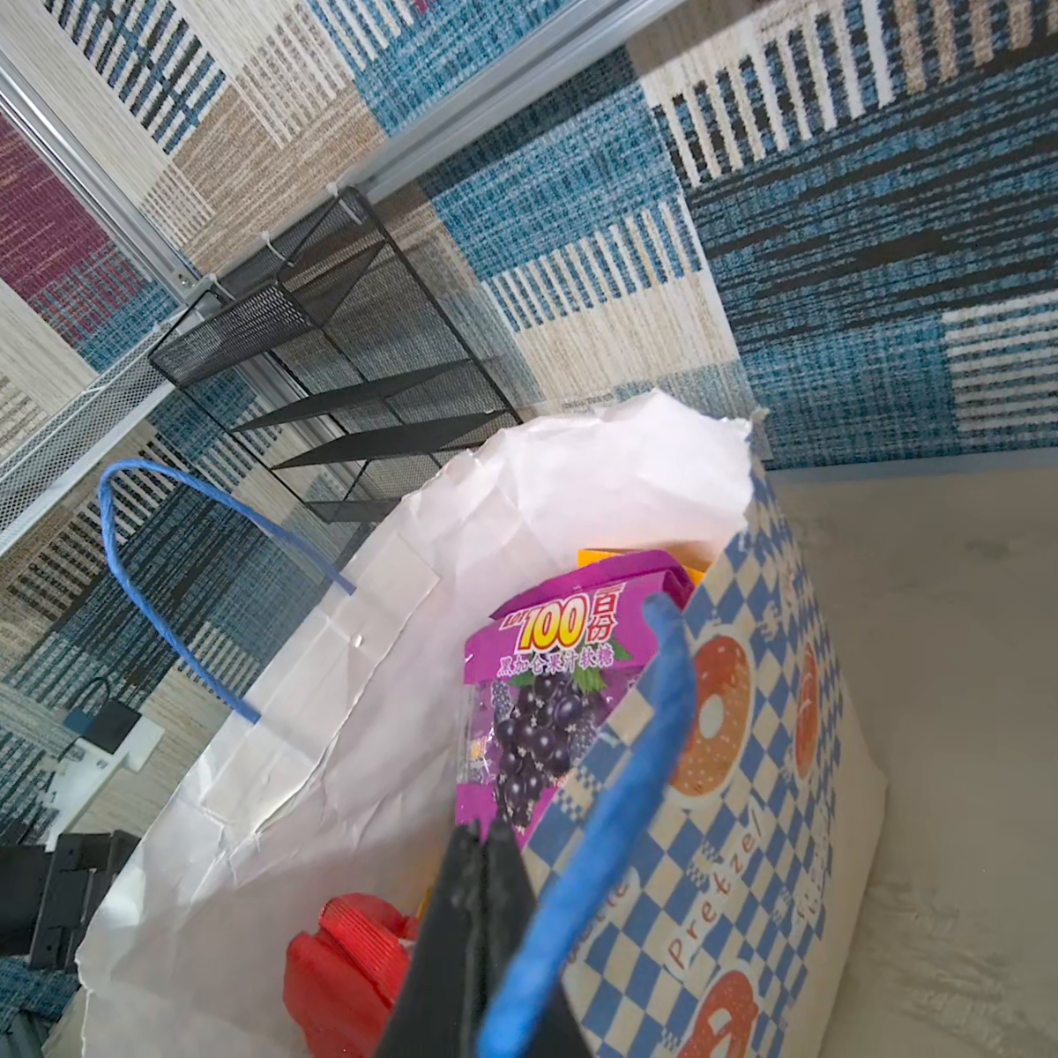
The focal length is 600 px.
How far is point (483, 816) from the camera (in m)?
0.306
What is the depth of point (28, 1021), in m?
0.670
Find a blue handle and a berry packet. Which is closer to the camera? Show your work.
Blue handle: pixel (555, 916), depth ≈ 7.4 cm
Berry packet: pixel (562, 651), depth ≈ 30.0 cm
Depths: 7.4 < 30.0
Answer: blue handle
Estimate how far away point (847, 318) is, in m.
0.459
